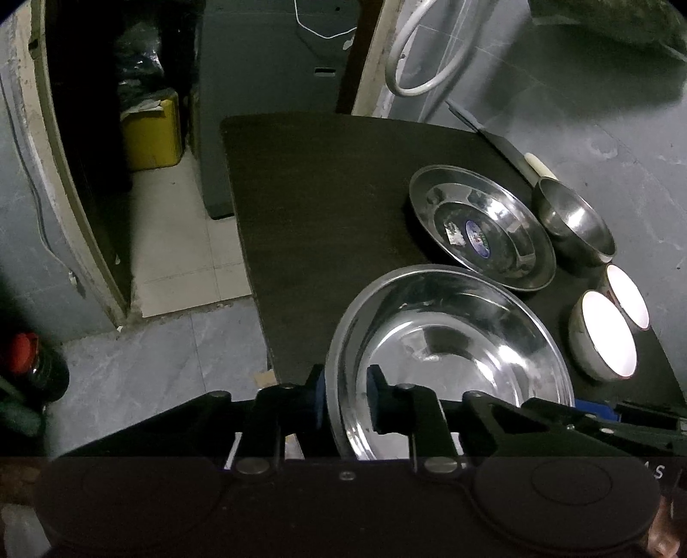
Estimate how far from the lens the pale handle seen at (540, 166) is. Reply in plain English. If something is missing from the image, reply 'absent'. In this image, the depth of the pale handle seen at (540, 166) is roughly 0.427 m.
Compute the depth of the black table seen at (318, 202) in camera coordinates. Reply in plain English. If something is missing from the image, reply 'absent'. The z-distance from the camera to the black table seen at (318, 202) is 0.258 m.
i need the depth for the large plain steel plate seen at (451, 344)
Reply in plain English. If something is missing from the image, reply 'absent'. From the viewpoint of this photo, the large plain steel plate seen at (451, 344) is 0.198 m away.
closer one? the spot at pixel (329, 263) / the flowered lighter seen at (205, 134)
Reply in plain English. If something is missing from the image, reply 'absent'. absent
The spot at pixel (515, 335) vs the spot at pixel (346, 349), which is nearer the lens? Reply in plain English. Comparing how far the spot at pixel (515, 335) and the spot at pixel (346, 349) are from the camera, the nearer is the spot at pixel (346, 349).
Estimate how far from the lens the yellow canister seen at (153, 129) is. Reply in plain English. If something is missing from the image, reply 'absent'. The distance between the camera and the yellow canister seen at (153, 129) comes out to 1.112 m.
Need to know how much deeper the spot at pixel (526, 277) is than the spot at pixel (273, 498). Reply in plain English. Seen from the camera, the spot at pixel (526, 277) lies further off than the spot at pixel (273, 498) by about 0.201 m.
